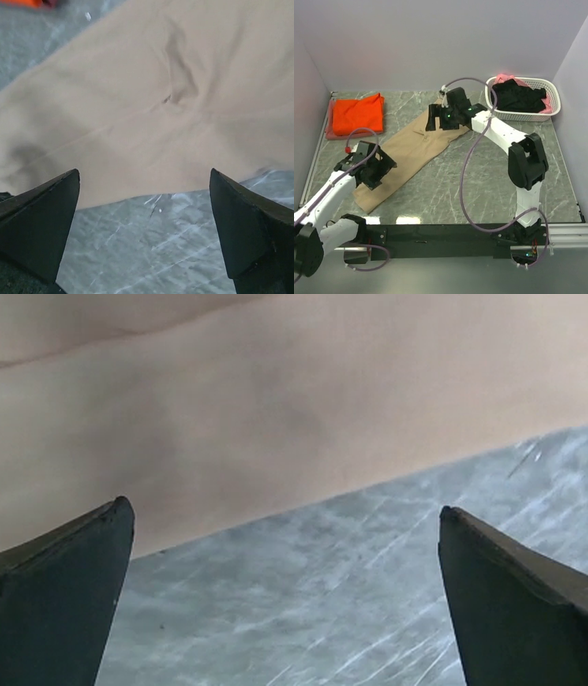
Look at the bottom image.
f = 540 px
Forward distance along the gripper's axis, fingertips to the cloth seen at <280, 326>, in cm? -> Roughly 7.7 centimetres
